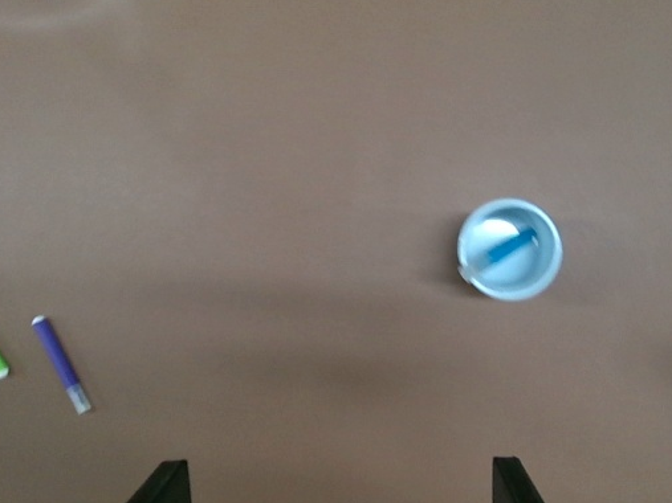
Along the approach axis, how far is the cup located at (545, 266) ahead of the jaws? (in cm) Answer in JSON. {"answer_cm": 32.3}
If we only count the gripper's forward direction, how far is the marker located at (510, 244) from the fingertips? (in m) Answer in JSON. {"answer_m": 0.382}
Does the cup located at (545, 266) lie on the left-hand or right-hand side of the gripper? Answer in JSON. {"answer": "right"}
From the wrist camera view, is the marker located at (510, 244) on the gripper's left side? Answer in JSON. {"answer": false}
